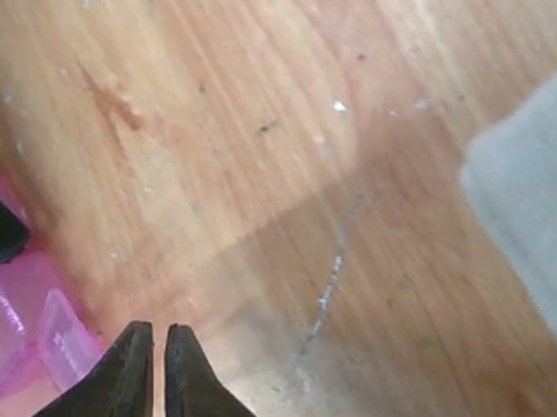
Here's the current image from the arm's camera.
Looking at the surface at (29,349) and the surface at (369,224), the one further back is the surface at (29,349).
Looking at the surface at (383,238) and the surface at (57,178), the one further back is the surface at (57,178).
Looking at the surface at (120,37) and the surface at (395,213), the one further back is the surface at (120,37).
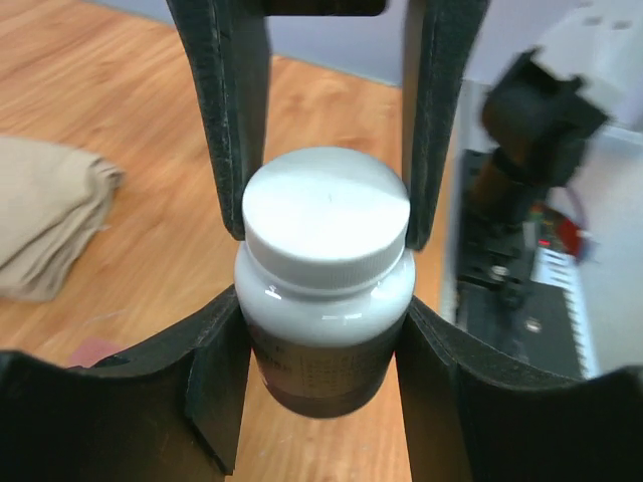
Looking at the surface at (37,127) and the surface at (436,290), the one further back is the surface at (37,127).
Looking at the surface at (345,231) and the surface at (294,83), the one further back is the surface at (294,83).
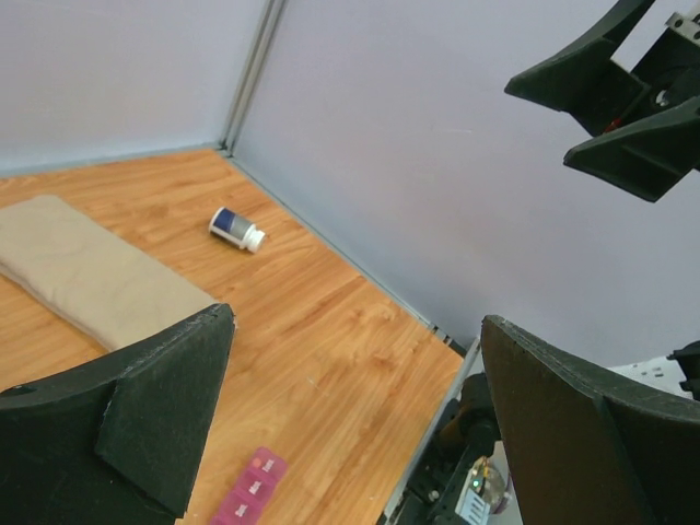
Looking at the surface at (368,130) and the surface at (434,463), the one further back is the surface at (368,130).
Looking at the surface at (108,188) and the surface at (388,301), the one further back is the surface at (388,301).
